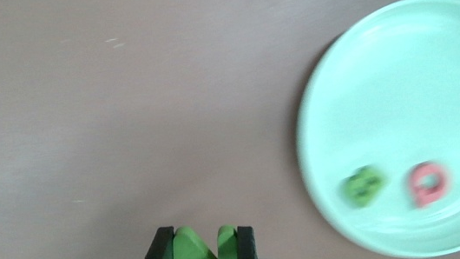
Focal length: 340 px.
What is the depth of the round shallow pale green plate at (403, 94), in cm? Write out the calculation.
Physical size ≈ 19.4 cm
Edges: (400, 2), (400, 255)
Apparent size = 255 - 2 = 253 px
Depth = focal length · physical size / apparent size = 340 · 19.4 / 253 = 26.1 cm
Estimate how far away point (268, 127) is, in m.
0.27
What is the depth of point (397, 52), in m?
0.27
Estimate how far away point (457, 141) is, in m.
0.28
